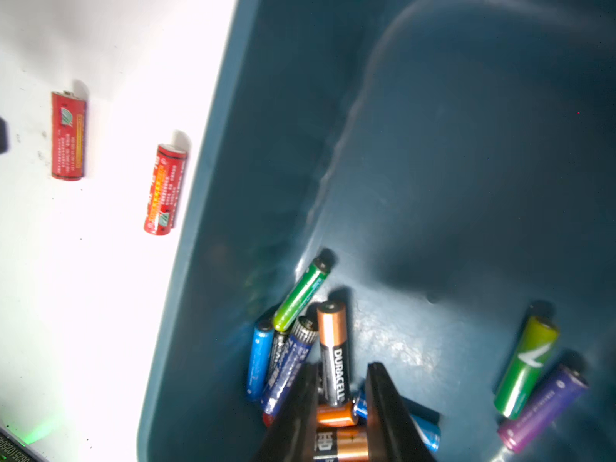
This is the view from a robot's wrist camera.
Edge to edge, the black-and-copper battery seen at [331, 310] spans 0.5 inches.
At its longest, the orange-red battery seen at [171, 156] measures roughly 2.0 inches.
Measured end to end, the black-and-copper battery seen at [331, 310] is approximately 2.0 inches.
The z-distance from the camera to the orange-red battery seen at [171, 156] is 5.5 inches.
